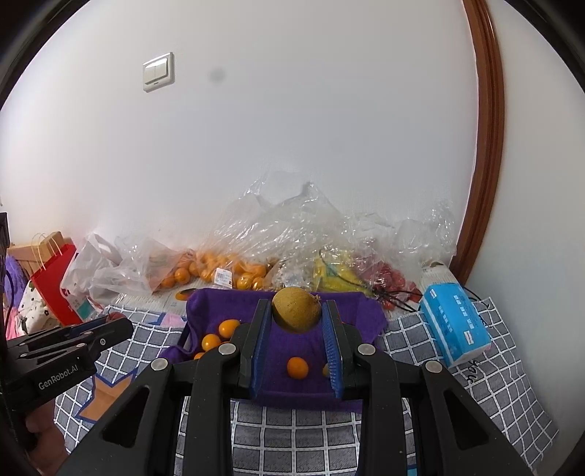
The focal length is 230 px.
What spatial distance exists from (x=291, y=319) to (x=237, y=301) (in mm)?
346

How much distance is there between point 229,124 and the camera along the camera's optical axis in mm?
412

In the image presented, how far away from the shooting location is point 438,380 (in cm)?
5.4

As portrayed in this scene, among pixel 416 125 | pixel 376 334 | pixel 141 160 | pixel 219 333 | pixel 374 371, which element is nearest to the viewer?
pixel 374 371

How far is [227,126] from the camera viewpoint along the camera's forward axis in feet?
1.36

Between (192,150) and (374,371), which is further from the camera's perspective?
(192,150)

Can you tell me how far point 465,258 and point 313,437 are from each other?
1.979ft

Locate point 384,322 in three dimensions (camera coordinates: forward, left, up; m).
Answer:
(0.364, -0.155, -0.130)

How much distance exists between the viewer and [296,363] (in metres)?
0.30

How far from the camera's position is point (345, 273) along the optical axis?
446mm

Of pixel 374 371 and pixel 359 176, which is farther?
pixel 359 176

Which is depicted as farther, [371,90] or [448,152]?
[448,152]

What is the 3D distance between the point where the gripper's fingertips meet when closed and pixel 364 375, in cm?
6.6

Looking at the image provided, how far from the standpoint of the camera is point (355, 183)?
476 millimetres

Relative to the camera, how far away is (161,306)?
0.44 metres

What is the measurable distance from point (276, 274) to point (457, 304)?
1.181ft

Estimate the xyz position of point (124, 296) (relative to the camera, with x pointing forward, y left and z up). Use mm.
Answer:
(452, 449, -123)

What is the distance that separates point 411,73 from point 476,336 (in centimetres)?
53.4

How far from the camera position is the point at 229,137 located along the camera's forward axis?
0.43m

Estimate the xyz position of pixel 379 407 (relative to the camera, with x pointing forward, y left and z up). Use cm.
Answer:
(4.8, -2.3, -4.4)

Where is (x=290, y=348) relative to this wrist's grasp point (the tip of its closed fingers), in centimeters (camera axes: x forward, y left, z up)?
(22.7, 1.2, -13.1)

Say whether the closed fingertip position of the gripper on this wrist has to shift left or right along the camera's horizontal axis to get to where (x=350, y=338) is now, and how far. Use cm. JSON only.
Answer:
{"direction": "right", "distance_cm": 2.1}

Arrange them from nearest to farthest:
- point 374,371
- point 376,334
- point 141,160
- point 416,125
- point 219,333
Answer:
point 374,371 → point 376,334 → point 219,333 → point 416,125 → point 141,160

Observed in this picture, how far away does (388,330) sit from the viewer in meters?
0.37

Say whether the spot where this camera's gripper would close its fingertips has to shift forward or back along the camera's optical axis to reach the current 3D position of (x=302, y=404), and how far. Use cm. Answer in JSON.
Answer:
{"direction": "forward", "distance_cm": 13.0}

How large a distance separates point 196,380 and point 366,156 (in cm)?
49.1

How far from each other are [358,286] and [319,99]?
388mm
